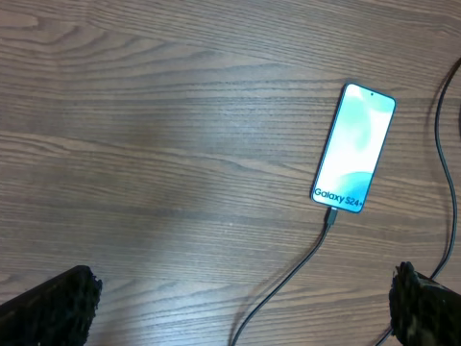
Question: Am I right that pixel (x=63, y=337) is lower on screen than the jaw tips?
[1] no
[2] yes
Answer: 2

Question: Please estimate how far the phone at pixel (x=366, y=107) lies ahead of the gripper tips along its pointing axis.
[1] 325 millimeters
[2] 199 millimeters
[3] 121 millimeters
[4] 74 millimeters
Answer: 1

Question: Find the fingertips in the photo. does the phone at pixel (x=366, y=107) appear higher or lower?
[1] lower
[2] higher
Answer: 2

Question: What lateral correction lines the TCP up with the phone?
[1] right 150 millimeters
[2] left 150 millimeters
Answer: 1

